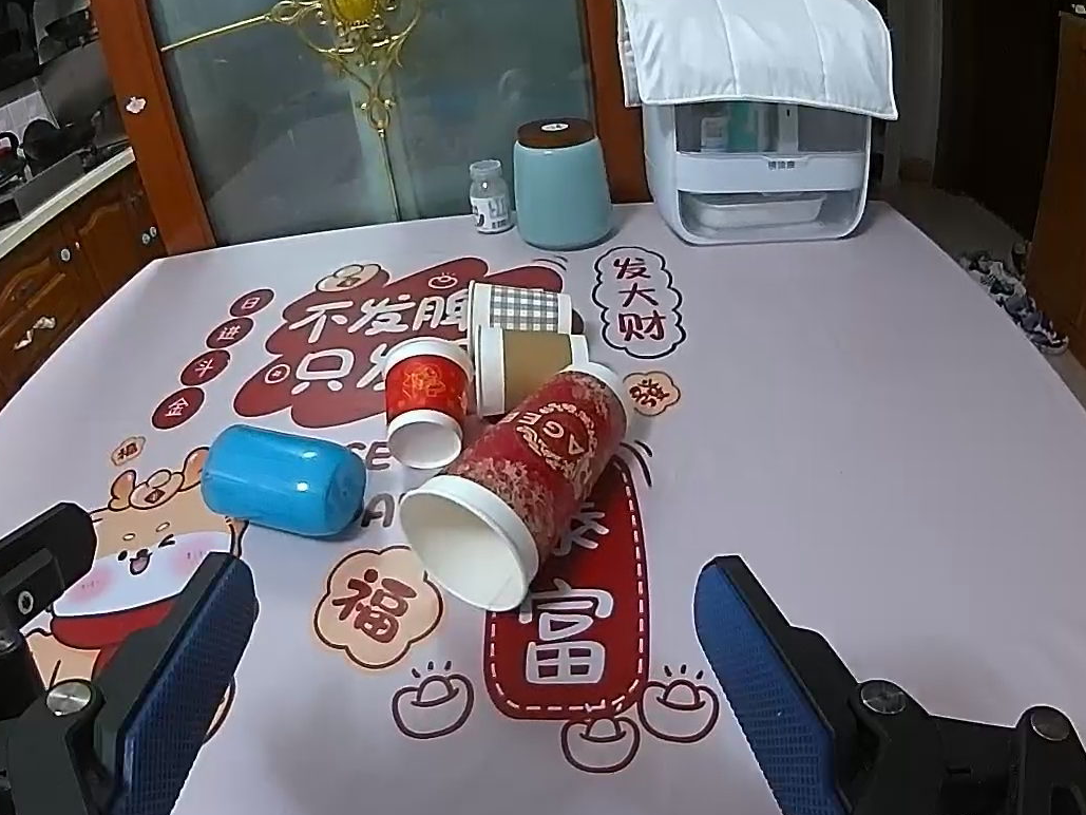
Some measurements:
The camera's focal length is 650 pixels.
Input: Suppose the photo is turned upside down. Does the small white bottle at (489,194) end up nearer the bottom than the small red cup at (424,371)?
Output: yes
Input: If a background remover erased everything farther away than the nearer of the small red cup at (424,371) and the small white bottle at (489,194), would the small red cup at (424,371) be erased?
Output: no
Input: If this photo were rotated 180 degrees, which would then sit nearer the top edge, the small white bottle at (489,194) or the tall red patterned paper cup at (500,490)?
Output: the tall red patterned paper cup
